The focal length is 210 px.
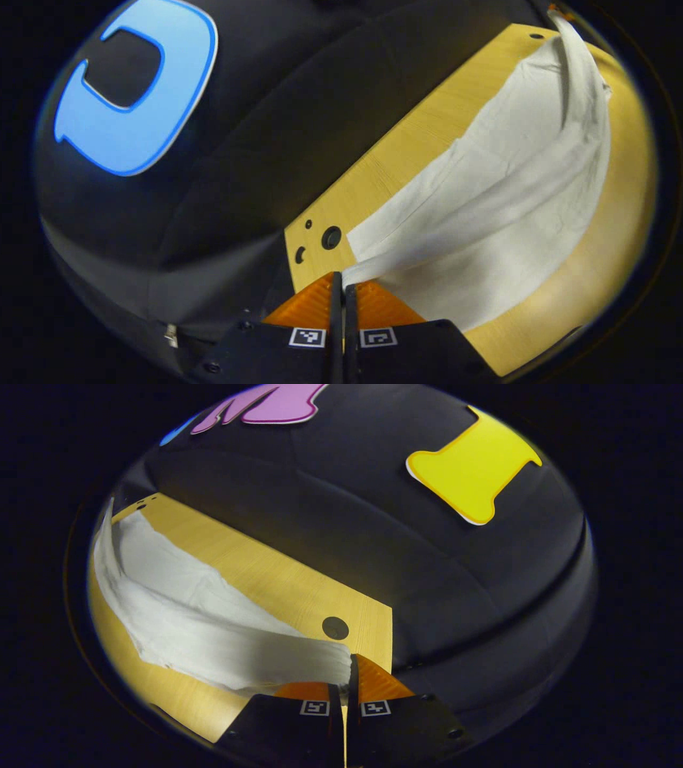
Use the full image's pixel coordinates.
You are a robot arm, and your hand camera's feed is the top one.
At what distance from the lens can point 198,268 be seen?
1.304 ft

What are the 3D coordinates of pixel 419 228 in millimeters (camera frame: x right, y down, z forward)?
(112, 61, 283)

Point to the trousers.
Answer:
(500,204)

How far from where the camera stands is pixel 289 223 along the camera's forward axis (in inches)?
20.25

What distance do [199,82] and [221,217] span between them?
298 millimetres

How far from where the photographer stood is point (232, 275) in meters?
0.448

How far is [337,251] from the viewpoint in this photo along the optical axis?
373 millimetres

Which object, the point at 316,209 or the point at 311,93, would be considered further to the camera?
the point at 316,209

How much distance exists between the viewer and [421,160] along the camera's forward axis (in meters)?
0.346

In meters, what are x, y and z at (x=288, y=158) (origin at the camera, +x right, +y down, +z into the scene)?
(-0.094, -0.067, 0.354)

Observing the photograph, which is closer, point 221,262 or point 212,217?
point 212,217

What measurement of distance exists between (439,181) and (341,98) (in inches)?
8.53

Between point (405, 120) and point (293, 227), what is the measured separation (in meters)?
0.397

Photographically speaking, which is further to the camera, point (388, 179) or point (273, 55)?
point (388, 179)

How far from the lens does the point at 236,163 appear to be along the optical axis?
30.8cm

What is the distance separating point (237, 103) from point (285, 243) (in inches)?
16.80

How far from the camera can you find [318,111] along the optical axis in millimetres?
306

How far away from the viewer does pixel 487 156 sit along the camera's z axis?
248 millimetres
